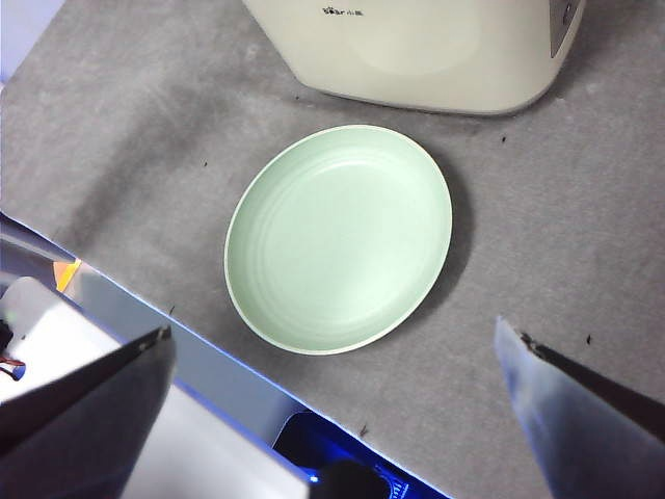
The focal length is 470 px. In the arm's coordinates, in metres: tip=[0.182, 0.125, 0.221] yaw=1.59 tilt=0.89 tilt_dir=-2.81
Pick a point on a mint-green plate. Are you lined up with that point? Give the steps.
Mint-green plate: at (338, 238)
Where the gripper would land if it went straight down: (452, 423)
Gap right in the image ≈ -0.078 m
Gap up in the image ≈ 0.147 m
Image right, in the arm's axes = (cos(yaw), sin(yaw)) = (cos(1.59), sin(1.59)) = (-0.019, 1.000)
Image up, in the arm's axes = (-sin(yaw), cos(yaw)) = (-1.000, -0.019)
Move = gap right × image right + gap up × image up = -0.078 × (-0.019, 1.000) + 0.147 × (-1.000, -0.019) = (-0.146, -0.081) m
Target = tip + move = (0.182, 0.125) + (-0.146, -0.081) = (0.036, 0.044) m
Length of the move = √((-0.146)² + (-0.081)²) = 0.167 m
Lined up (within 0.02 m)? 0.167 ≥ 0.02, so no
